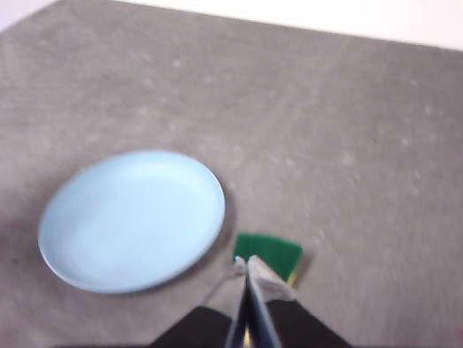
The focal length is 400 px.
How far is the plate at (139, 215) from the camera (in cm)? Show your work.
Actual size ≈ 19.9 cm
Edge pixels: (43, 257), (220, 186)
Size in the image = sqrt((220 - 43)^2 + (257 - 186)^2) = 191 px
Distance = focal length * actual size / size in the image = 400 * 19.9 / 191 = 41.7 cm
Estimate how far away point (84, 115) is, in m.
0.610
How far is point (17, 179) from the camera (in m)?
0.522
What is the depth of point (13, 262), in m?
0.433
